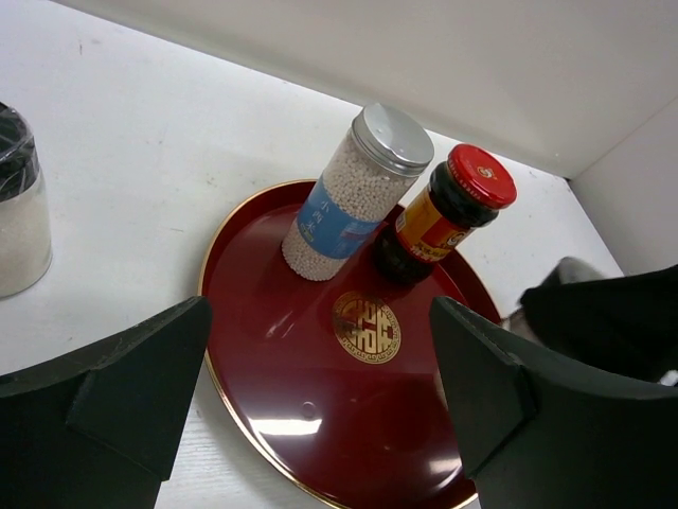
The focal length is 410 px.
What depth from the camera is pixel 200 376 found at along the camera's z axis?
281 millimetres

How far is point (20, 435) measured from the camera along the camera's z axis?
0.210ft

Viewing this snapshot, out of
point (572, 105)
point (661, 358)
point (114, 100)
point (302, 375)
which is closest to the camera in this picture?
point (661, 358)

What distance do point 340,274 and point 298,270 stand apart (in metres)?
0.047

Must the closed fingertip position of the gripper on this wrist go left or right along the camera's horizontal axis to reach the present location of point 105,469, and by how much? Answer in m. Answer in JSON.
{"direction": "left", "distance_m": 0.043}

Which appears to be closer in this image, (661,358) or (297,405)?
(661,358)

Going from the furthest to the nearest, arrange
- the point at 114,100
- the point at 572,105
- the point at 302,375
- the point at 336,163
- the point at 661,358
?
the point at 572,105
the point at 114,100
the point at 302,375
the point at 336,163
the point at 661,358

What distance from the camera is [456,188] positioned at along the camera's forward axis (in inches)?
12.75

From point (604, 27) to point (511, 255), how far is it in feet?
1.129

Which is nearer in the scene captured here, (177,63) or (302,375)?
(302,375)

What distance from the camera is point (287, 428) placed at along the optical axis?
0.285m

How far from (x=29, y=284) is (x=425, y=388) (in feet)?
1.005

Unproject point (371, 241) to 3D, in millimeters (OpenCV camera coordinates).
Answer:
(42, -20, 431)

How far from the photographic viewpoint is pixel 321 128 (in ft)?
1.679

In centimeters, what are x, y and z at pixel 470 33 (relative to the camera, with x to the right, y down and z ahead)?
(18.7, -30.4, 54.7)

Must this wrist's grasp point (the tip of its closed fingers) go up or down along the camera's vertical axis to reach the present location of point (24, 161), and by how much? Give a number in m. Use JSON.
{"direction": "up", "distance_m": 0.065}

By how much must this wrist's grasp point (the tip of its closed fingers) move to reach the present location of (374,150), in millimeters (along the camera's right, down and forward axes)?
(32, -86, 111)

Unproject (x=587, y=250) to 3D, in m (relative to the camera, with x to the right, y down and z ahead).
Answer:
(0.413, -0.016, 0.659)

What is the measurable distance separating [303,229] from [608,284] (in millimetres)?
209

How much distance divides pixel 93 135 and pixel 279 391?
26.9 centimetres

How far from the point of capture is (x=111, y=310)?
0.280 meters

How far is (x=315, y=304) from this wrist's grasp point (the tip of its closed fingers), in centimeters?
20.7

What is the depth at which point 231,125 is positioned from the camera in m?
0.440

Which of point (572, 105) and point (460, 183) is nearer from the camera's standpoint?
point (460, 183)

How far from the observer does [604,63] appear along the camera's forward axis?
0.614 m

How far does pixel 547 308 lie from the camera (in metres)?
0.236

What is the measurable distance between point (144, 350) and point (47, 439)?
3.4cm
